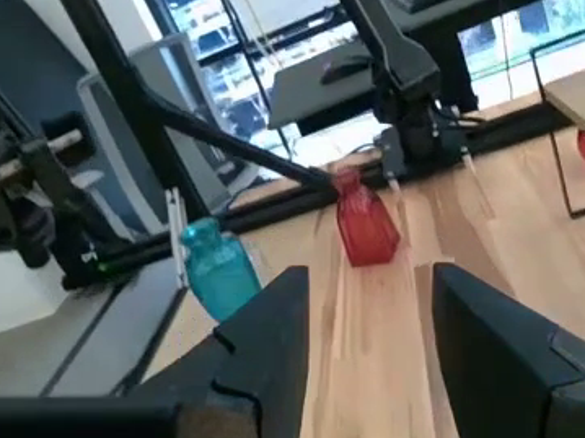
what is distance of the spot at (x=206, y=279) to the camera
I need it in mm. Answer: 551 mm
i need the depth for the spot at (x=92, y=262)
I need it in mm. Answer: 935 mm
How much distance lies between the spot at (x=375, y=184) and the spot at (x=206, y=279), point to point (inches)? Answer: 12.8 in
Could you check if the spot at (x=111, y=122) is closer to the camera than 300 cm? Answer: yes
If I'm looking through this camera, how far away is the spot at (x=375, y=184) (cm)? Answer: 77.2 cm
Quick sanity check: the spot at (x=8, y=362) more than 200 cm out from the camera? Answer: yes
